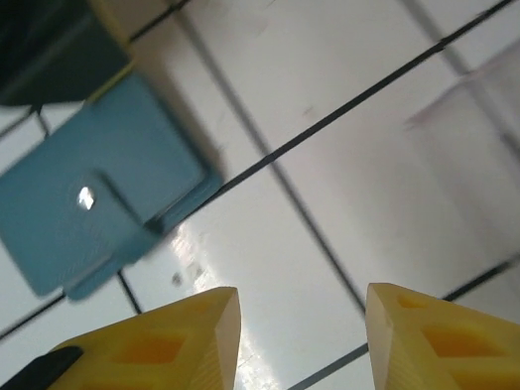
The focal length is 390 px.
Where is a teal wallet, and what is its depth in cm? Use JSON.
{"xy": [93, 196], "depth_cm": 19.2}
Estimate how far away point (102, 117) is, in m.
0.195
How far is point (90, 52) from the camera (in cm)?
16.0
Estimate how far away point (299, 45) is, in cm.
20.0
